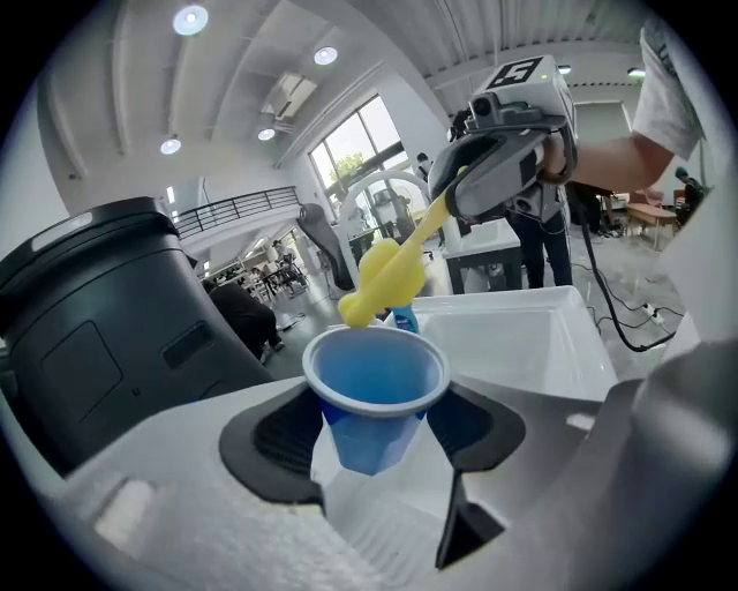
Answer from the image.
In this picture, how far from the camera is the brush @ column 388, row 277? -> 0.09 m.
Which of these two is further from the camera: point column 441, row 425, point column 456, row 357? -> Point column 456, row 357.
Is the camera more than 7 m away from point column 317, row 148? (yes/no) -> No.
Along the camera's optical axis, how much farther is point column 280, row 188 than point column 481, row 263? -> 4.19 m.
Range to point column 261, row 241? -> 5.10 m.
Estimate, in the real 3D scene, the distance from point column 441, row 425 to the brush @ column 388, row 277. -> 0.09 m.
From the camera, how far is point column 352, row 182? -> 4.80 m.
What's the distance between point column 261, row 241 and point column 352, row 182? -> 3.51 m.
